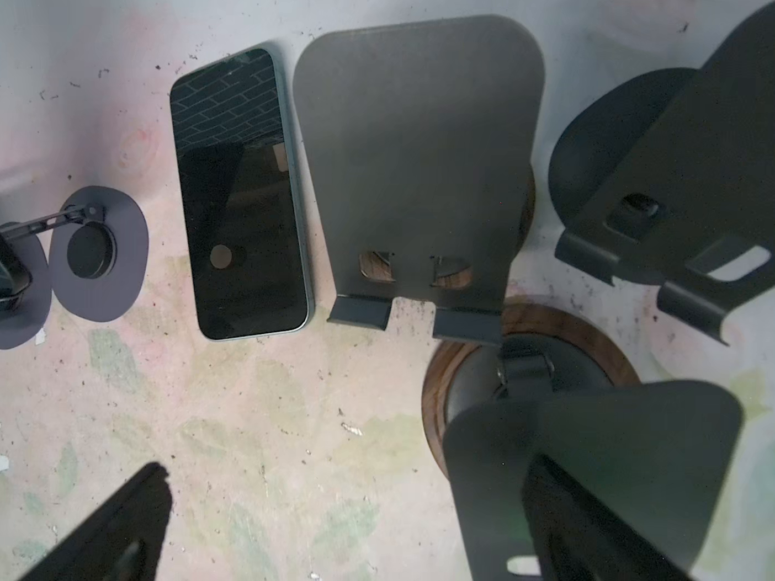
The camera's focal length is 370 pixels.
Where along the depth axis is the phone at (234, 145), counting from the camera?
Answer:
The phone at (234, 145) sits about 21.0 cm away.
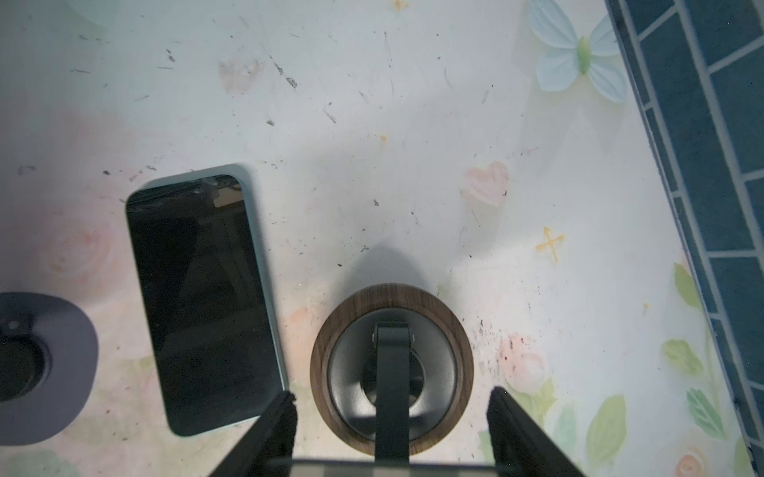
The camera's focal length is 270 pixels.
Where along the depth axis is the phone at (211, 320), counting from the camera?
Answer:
The phone at (211, 320) sits about 17.1 cm away.
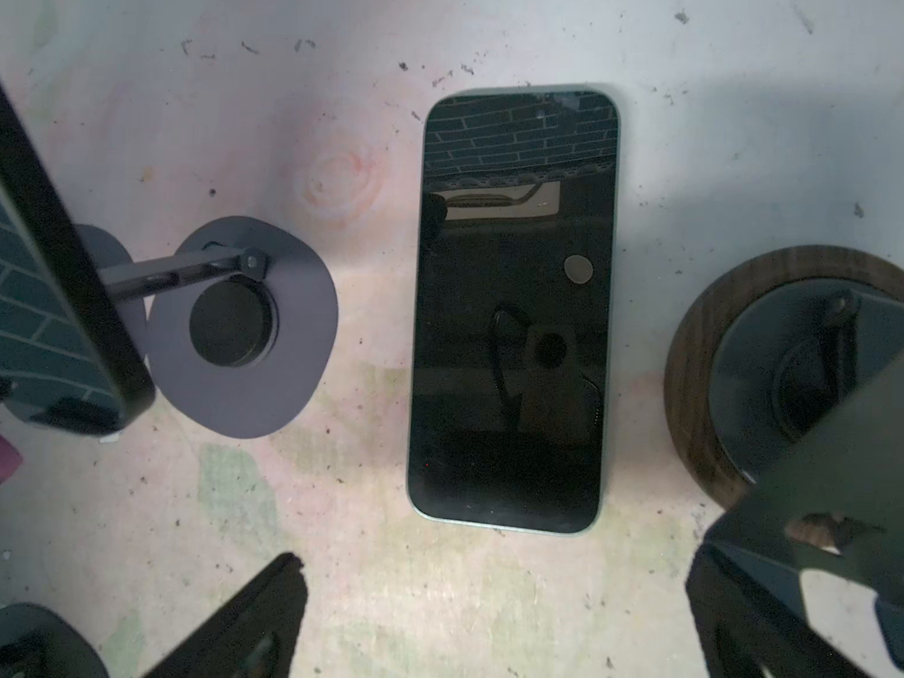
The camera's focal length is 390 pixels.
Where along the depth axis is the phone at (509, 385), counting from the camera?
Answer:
The phone at (509, 385) sits about 14.3 cm away.
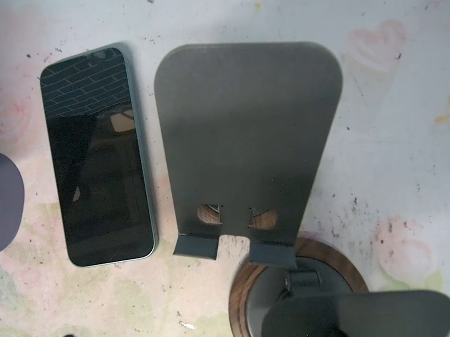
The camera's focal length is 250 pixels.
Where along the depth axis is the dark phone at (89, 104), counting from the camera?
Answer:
The dark phone at (89, 104) sits about 18.8 cm away.
